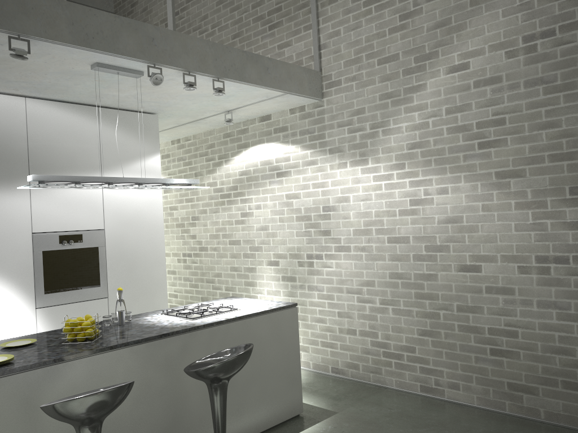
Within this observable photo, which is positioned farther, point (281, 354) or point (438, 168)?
point (438, 168)

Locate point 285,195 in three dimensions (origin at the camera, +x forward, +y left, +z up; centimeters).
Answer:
(584, 4, 25)

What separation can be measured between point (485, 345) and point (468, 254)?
787mm

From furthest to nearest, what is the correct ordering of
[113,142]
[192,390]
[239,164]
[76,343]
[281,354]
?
[239,164], [113,142], [281,354], [192,390], [76,343]

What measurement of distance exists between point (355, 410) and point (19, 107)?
161 inches

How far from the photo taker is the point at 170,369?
3.44 meters

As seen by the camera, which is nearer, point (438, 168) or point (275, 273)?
point (438, 168)

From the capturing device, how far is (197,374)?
9.77 feet

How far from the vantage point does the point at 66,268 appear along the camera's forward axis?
4.83m

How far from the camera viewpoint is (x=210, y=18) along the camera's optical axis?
6.71 metres

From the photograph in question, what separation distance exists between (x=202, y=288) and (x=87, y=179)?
353 cm

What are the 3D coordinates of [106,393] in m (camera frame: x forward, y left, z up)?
(2.43, 0.89, -0.86)

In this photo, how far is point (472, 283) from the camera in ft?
14.2

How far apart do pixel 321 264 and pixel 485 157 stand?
2093 millimetres

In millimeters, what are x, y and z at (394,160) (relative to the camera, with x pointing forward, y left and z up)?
(4830, -1016, 537)

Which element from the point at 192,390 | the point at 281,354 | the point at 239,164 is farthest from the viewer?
the point at 239,164

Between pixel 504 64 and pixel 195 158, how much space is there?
4276 millimetres

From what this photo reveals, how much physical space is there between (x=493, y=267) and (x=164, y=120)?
13.3 feet

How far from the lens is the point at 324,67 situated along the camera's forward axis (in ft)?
17.7

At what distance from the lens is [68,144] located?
4903mm

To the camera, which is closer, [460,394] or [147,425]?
[147,425]

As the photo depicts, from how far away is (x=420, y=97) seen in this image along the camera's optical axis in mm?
4615

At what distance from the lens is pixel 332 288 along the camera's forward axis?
5.40m
